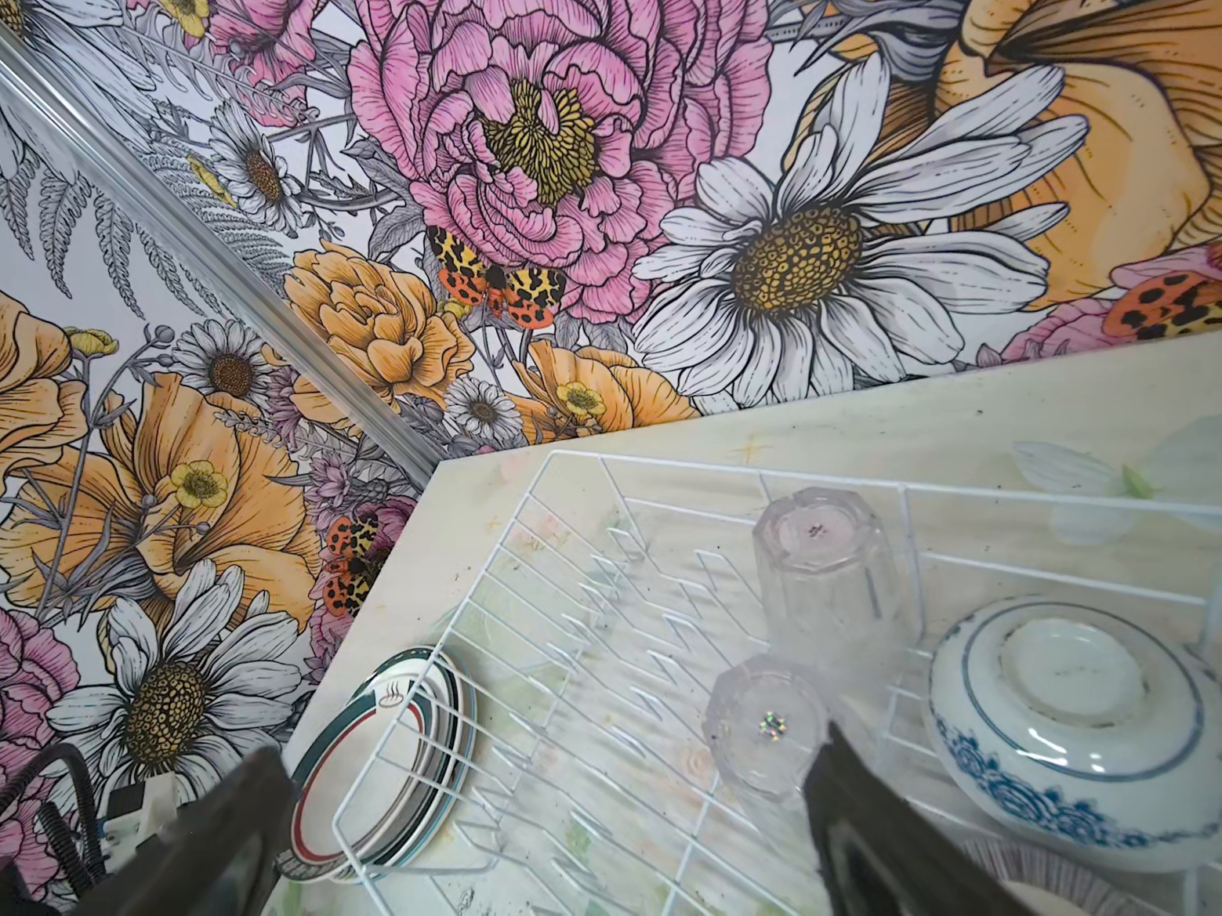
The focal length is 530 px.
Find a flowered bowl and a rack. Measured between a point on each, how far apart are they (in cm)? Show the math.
Flowered bowl: at (1086, 725), depth ≈ 21.5 cm
Rack: at (604, 617), depth ≈ 49.5 cm
Offset in the image plane ≈ 16.9 cm
Depth offset = 49.5 - 21.5 = 28.0 cm
Straight-line distance = √(offset in the image plane² + depth offset²) = √(16.9² + 28.0²) = 32.7 cm
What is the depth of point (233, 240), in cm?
67.6
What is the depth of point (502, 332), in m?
0.628
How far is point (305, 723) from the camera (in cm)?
66.9
